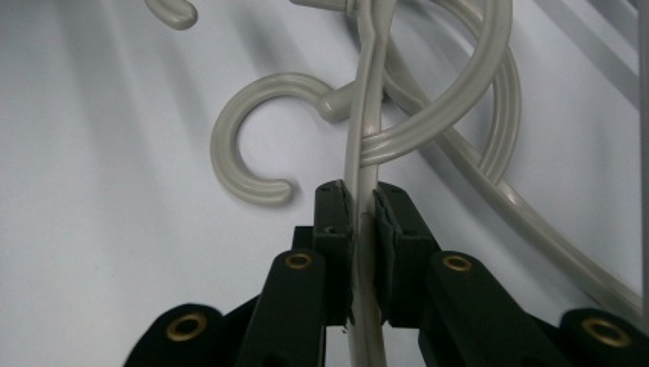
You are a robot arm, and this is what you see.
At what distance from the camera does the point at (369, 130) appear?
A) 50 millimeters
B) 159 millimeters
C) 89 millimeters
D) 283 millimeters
C) 89 millimeters
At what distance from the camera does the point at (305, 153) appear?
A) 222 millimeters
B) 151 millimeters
B) 151 millimeters
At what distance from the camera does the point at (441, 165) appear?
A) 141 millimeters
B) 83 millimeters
A) 141 millimeters
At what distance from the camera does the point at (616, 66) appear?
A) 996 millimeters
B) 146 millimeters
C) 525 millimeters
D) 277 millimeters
B) 146 millimeters
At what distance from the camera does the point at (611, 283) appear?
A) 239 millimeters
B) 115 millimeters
B) 115 millimeters
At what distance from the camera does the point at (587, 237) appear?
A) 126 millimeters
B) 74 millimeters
A) 126 millimeters
